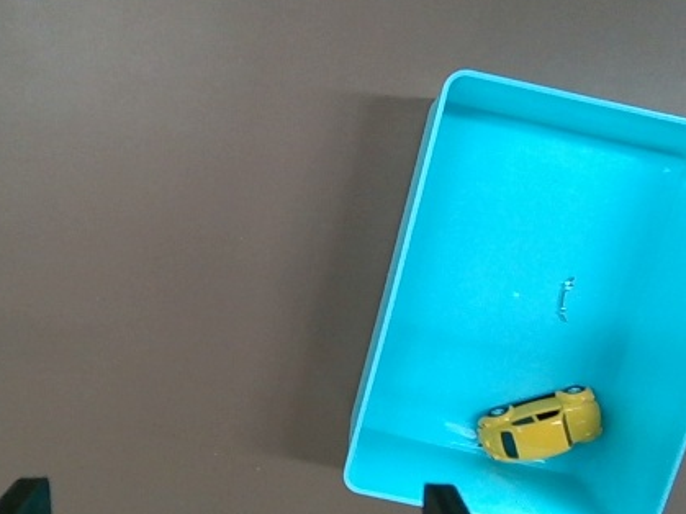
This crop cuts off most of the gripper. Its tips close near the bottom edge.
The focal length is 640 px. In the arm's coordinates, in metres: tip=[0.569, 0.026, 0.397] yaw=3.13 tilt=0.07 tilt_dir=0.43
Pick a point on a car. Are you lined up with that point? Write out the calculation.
Car: pixel (542, 424)
Spot straight below the gripper: (297, 266)
Offset right in the image ≈ 0.210 m
Offset up in the image ≈ -0.132 m
Image right, in the arm's axes = (cos(yaw), sin(yaw)) = (cos(3.13), sin(3.13)) = (-1.000, 0.012)
Image up, in the arm's axes = (-sin(yaw), cos(yaw)) = (-0.012, -1.000)
Move = offset right · image right + offset up · image up = 0.210 · (-1.000, 0.012) + (-0.132) · (-0.012, -1.000) = (-0.208, 0.135) m
Target = tip + move = (0.569, 0.026) + (-0.208, 0.135) = (0.361, 0.161) m
Length of the move = √((-0.208)² + 0.135²) = 0.248 m
Lined up (within 0.02 m)? 0.248 ≥ 0.02, so no
